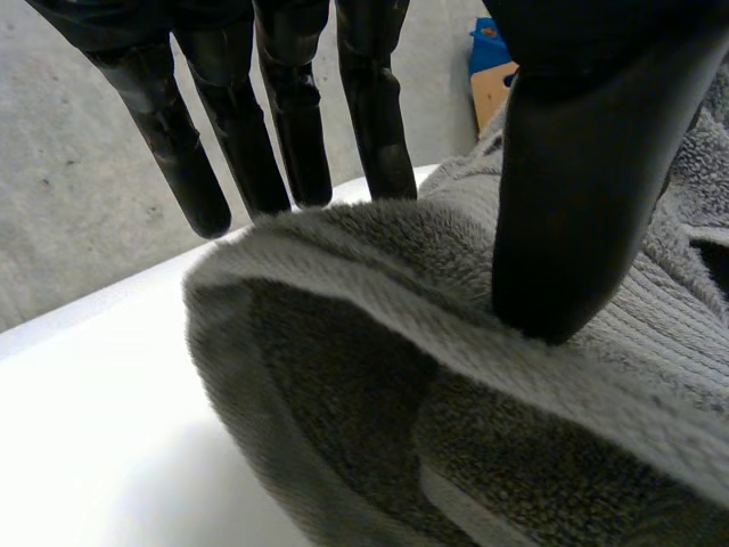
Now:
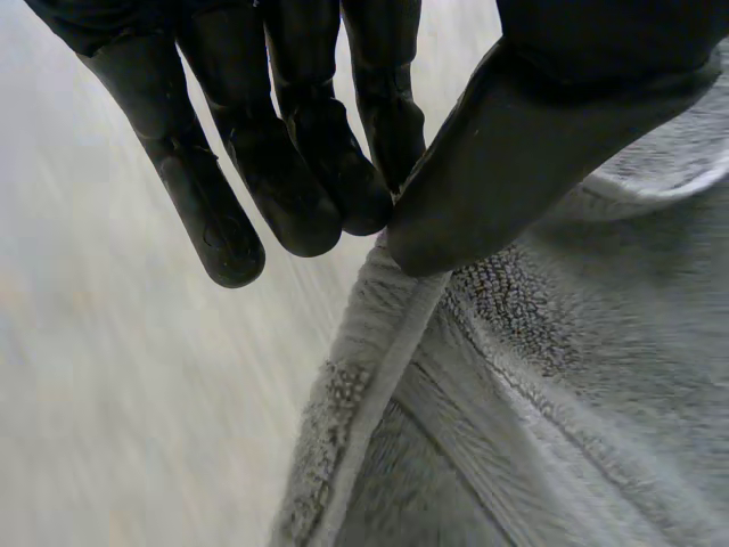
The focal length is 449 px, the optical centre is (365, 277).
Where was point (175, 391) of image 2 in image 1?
out of view
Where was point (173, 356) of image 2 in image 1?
out of view
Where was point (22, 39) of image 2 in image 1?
out of view
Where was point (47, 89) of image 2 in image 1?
out of view
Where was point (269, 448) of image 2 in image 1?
out of view
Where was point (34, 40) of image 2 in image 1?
out of view
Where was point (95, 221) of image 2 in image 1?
out of view
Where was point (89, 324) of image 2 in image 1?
out of view
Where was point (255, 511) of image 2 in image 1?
out of view
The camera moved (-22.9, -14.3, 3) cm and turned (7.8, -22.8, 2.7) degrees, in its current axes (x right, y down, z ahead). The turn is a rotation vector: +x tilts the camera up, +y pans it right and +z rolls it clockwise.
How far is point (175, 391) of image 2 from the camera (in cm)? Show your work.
Same point in image 1: out of view, so can't triangulate
Depth ≈ 51.8 cm
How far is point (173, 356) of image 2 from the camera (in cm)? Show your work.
Same point in image 1: out of view, so can't triangulate
Depth ≈ 52.1 cm
